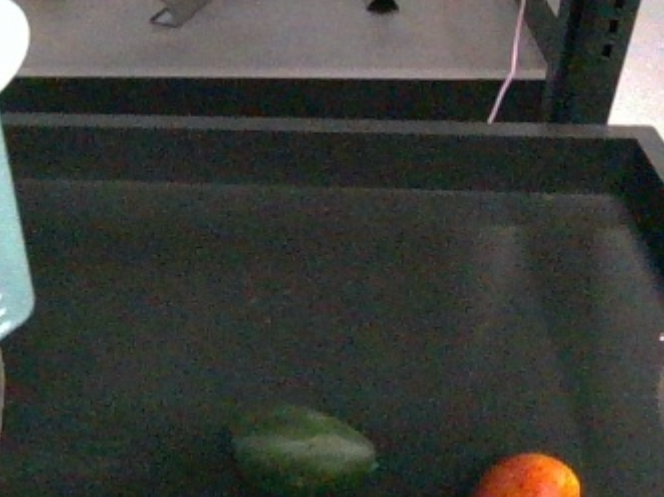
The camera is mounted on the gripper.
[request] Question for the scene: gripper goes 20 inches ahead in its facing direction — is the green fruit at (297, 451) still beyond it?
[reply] nope
